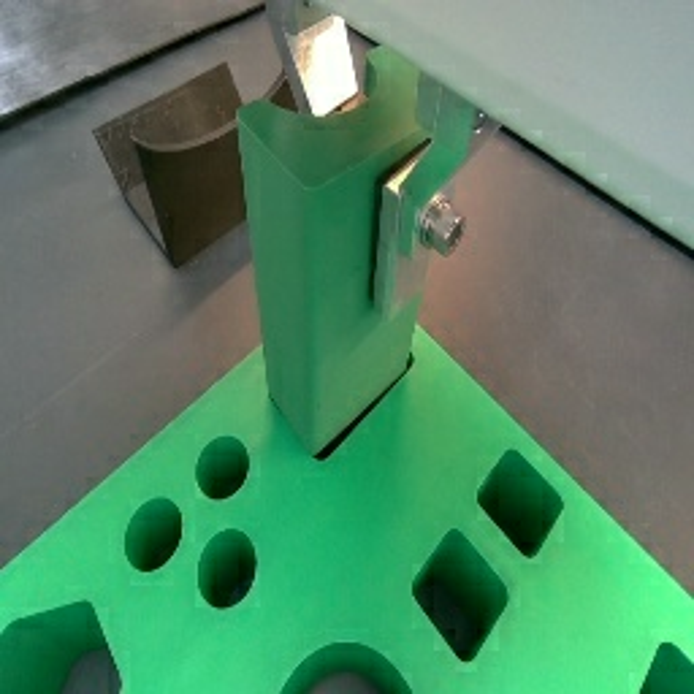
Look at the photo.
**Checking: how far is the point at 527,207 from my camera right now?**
Close to 332mm.

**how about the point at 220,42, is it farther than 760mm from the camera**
No.

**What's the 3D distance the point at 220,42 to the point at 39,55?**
About 172mm, straight-line.

